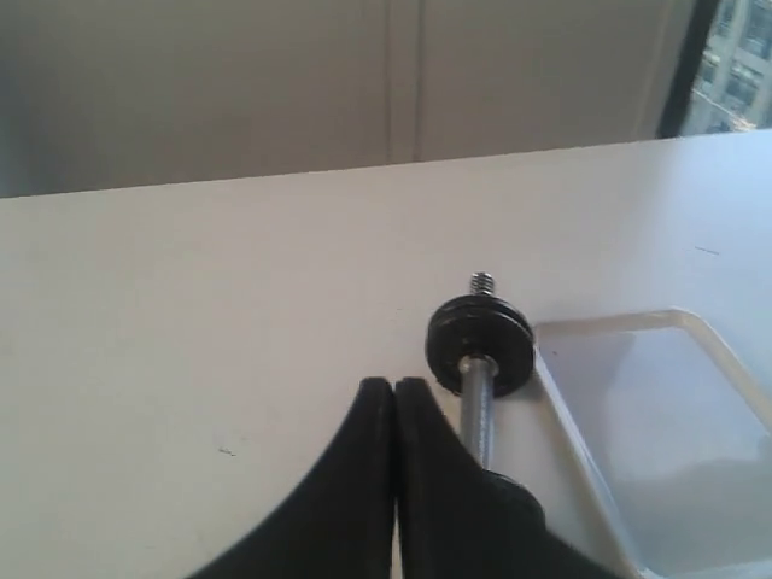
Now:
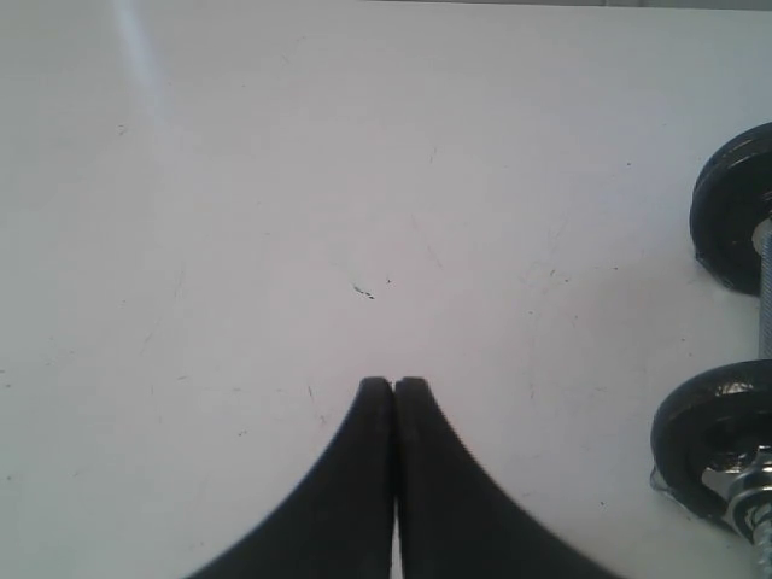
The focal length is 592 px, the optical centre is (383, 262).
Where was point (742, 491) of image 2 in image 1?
hidden
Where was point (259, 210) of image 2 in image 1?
[134, 401]
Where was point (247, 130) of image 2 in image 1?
[112, 328]
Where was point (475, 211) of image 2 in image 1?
[295, 369]
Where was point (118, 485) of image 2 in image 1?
out of view
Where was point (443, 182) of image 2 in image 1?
[270, 348]
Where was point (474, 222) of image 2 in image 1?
[294, 379]
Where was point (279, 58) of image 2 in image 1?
[128, 251]
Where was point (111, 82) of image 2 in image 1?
out of view
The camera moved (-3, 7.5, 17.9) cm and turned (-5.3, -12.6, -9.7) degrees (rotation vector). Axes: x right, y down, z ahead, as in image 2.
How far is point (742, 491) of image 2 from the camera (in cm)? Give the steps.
In image 1: hidden, so can't triangulate
Estimated depth ≈ 20.7 cm
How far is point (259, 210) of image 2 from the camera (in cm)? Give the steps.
In image 1: (134, 401)
Lens distortion: small
Corrected for the turn = (134, 401) rotated by (5.3, 12.6, 9.7) degrees = (265, 307)
Disparity in y = 307 - 210 = 97 px
Pixels from centre = 307 - 262 = 45 px
Depth = (focal length · move down - pixels from centre · move ahead) / disparity = (592 · 7.5 - 45 · 17.9) / 97 = (4440 - 805.5) / 97 = 3634.5 / 97 = 37.5 cm
